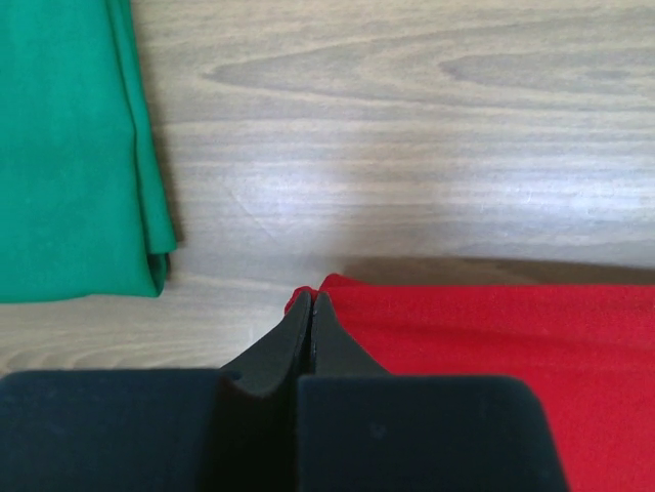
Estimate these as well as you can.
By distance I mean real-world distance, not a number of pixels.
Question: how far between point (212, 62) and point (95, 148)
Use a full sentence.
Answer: The distance separating point (212, 62) and point (95, 148) is roughly 7.4 centimeters.

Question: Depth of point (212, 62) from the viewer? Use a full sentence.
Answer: Point (212, 62) appears at a camera distance of 20.8 centimeters.

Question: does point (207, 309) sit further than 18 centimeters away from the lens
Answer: Yes

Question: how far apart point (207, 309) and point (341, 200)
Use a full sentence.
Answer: The straight-line distance between point (207, 309) and point (341, 200) is 9.9 centimeters.

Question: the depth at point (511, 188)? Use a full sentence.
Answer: From the lens, point (511, 188) is about 20.6 centimeters away.

